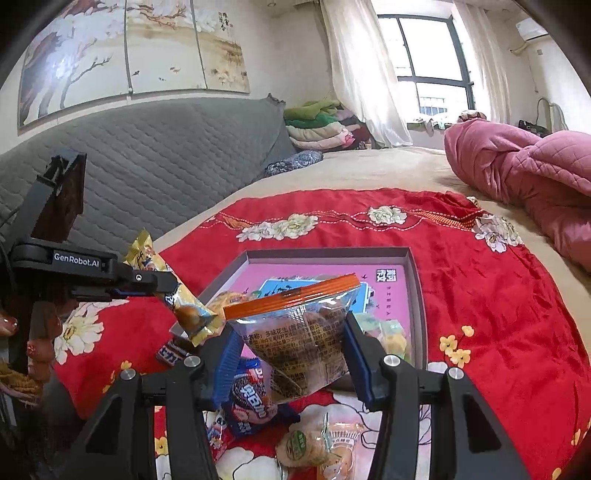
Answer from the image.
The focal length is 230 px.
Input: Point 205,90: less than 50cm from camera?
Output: nope
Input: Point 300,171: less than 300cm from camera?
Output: yep
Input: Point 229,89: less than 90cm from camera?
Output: nope
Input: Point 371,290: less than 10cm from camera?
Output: nope
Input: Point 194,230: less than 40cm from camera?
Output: nope
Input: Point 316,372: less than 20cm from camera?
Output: yep
